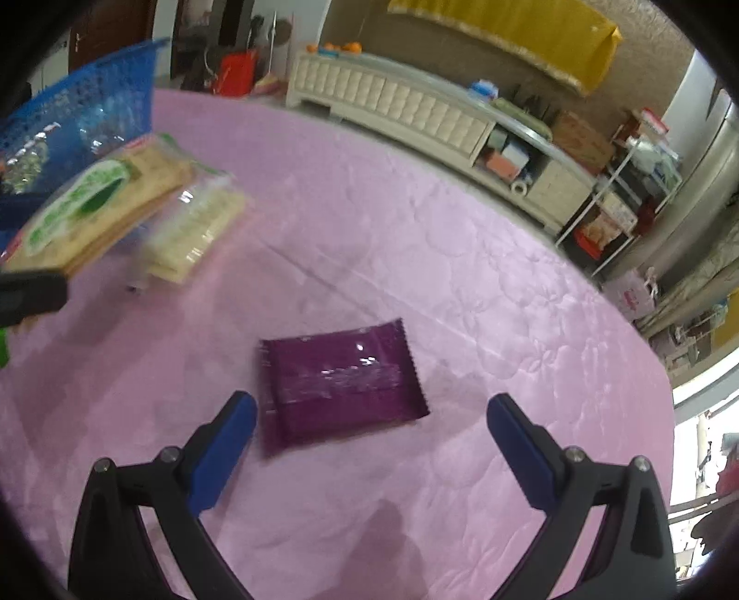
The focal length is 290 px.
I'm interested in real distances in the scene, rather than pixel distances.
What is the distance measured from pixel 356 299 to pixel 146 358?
126 mm

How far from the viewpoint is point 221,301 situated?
0.14 meters

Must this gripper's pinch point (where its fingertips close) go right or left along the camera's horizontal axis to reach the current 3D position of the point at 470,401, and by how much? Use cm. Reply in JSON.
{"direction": "right", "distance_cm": 5.7}

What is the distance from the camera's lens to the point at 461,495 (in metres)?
0.12

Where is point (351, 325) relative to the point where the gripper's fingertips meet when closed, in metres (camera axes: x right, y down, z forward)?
(-0.012, -0.031, 0.028)

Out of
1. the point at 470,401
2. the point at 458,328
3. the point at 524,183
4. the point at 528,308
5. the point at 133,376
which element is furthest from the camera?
the point at 524,183

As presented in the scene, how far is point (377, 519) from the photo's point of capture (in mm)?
107

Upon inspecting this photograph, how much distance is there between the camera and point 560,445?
0.494 feet

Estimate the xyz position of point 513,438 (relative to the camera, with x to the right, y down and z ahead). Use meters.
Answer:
(0.050, 0.043, 0.083)

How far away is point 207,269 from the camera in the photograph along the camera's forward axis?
0.15 m

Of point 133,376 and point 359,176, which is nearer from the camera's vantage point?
point 133,376

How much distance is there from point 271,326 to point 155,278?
83 mm

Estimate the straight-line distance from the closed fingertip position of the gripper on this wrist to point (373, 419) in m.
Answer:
0.01

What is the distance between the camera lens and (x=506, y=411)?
0.09m

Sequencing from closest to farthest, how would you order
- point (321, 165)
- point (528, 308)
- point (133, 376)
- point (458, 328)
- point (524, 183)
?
point (133, 376) < point (458, 328) < point (528, 308) < point (321, 165) < point (524, 183)

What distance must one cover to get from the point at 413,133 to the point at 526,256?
1182mm

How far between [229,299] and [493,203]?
4.249 ft

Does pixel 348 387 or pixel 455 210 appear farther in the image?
pixel 455 210

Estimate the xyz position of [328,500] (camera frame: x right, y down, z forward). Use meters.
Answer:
(-0.019, 0.083, 0.107)

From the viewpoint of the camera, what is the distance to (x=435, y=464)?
128 mm

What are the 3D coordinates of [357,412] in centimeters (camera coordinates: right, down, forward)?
(-0.6, 4.4, 12.1)

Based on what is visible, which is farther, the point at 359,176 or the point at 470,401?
the point at 359,176

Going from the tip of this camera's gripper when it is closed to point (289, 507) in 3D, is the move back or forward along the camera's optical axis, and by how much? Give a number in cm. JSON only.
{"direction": "back", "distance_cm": 2.9}

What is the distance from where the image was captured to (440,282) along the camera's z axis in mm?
194

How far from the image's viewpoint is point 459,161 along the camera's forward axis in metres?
1.14

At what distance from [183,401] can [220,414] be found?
4.6cm

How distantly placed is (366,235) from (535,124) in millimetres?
1241
